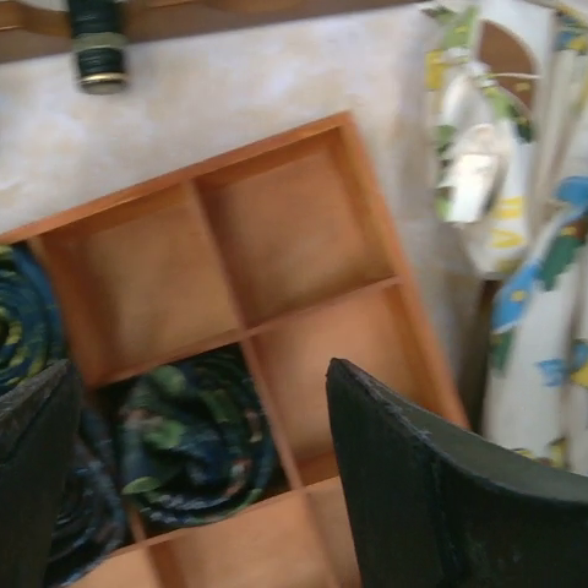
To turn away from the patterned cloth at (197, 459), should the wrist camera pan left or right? right
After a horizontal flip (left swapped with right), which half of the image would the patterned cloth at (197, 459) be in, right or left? right
